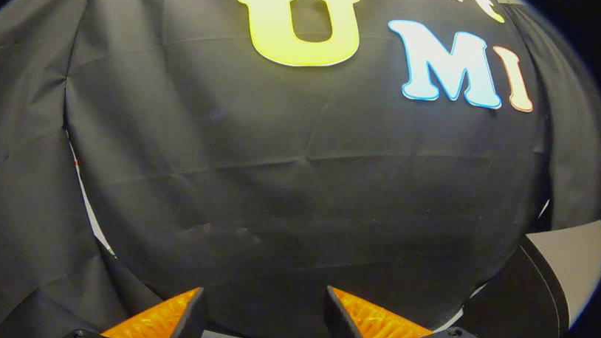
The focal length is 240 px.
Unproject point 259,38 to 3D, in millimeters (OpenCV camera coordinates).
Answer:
(-90, -393, 532)

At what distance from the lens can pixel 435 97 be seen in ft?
1.964

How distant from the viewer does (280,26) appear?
530mm

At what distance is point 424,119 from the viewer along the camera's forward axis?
2.034 feet

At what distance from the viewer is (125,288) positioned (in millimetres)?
461

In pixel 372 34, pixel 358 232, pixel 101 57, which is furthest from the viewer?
pixel 358 232

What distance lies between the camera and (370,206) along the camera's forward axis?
67.2 cm

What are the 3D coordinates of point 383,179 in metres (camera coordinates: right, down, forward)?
(0.236, 0.029, 0.658)

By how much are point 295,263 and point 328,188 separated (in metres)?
0.281

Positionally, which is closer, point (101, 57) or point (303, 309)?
point (101, 57)

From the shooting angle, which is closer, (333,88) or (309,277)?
(333,88)

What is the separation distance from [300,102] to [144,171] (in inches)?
17.05

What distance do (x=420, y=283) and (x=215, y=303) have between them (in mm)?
735

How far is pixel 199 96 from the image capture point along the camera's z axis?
526mm

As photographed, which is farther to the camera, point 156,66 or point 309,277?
point 309,277

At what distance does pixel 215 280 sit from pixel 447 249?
802 mm

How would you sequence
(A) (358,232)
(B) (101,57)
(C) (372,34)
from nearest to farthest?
(B) (101,57) → (C) (372,34) → (A) (358,232)

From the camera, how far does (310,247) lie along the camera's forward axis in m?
0.675

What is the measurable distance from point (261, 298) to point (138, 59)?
87.6 centimetres

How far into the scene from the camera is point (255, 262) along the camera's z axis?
64.7 cm

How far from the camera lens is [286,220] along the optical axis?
64.7 cm

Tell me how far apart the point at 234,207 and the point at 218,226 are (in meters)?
0.075

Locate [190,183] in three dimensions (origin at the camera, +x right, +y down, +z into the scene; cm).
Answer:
(-27.5, 3.6, 55.9)
